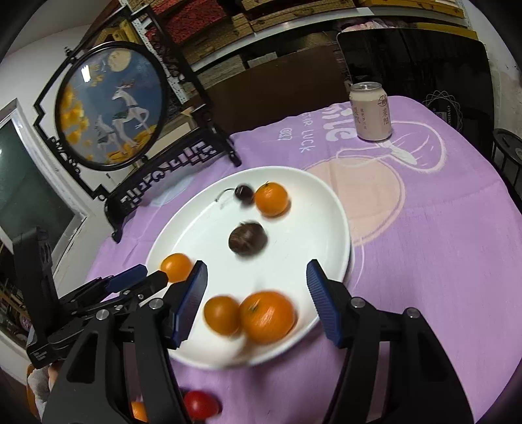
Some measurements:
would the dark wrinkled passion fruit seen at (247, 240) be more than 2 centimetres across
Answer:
Yes
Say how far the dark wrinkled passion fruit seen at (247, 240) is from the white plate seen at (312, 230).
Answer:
7.0 centimetres
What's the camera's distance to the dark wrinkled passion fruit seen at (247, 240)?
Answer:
21.0 centimetres
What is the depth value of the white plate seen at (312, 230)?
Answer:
20.8 centimetres
